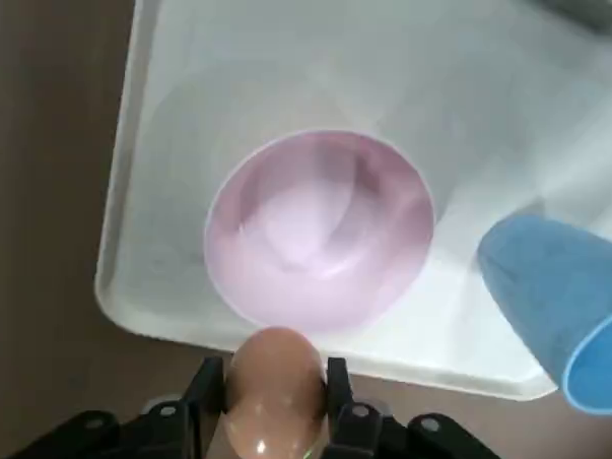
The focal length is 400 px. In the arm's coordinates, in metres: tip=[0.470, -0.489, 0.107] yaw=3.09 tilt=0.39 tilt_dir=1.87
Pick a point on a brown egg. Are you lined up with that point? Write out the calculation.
Brown egg: at (272, 393)
Spot straight below the gripper: (276, 377)
Error right in the image ≈ -0.002 m
Error up in the image ≈ 0.009 m (measured in the arm's xy plane; from this camera angle, the point appears below the landing spot)
Image right, in the arm's axes = (cos(yaw), sin(yaw)) = (cos(3.09), sin(3.09)) = (-0.999, 0.052)
Image up, in the arm's axes = (-sin(yaw), cos(yaw)) = (-0.052, -0.999)
Move = error right × image right + error up × image up = -0.002 × (-0.999, 0.052) + 0.009 × (-0.052, -0.999) = (0.002, -0.009) m
New position = tip + move = (0.470, -0.489) + (0.002, -0.009) = (0.472, -0.498) m
Distance to move = √(0.002² + (-0.009)²) = 0.009 m
Lined up (within 0.02 m)? 0.009 < 0.02, so yes
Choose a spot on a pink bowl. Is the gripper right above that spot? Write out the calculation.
Pink bowl: at (320, 228)
Spot straight below the gripper: (276, 377)
Error right in the image ≈ 0.036 m
Error up in the image ≈ 0.014 m
Image right, in the arm's axes = (cos(yaw), sin(yaw)) = (cos(3.09), sin(3.09)) = (-0.999, 0.052)
Image up, in the arm's axes = (-sin(yaw), cos(yaw)) = (-0.052, -0.999)
Move = error right × image right + error up × image up = 0.036 × (-0.999, 0.052) + 0.014 × (-0.052, -0.999) = (-0.037, -0.012) m
New position = tip + move = (0.470, -0.489) + (-0.037, -0.012) = (0.433, -0.501) m
Distance to move = √((-0.037)² + (-0.012)²) = 0.039 m
Lined up (within 0.02 m)? 0.039 ≥ 0.02, so no
